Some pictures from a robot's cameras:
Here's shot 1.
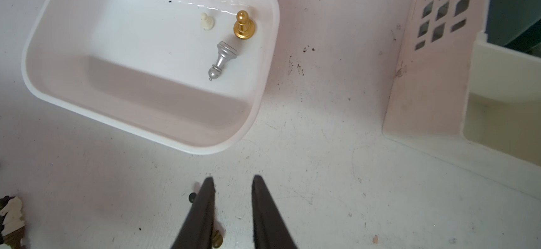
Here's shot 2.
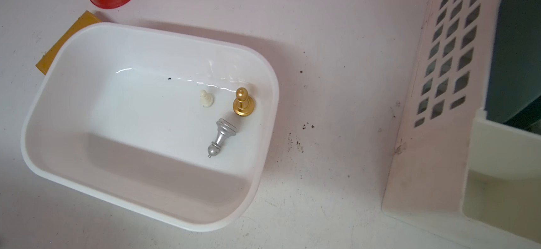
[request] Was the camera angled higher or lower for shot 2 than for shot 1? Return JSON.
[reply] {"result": "higher"}
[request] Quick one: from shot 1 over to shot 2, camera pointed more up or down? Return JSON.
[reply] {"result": "up"}
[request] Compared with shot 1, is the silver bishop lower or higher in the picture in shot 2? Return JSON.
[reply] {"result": "lower"}
